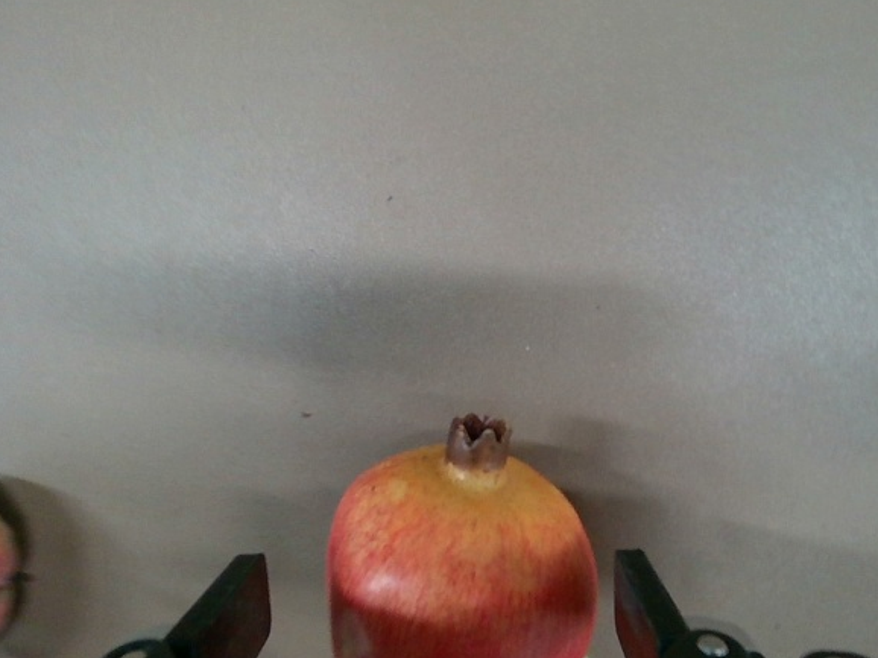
- gap fingertips the pomegranate located at [461, 591]: 3.4 cm
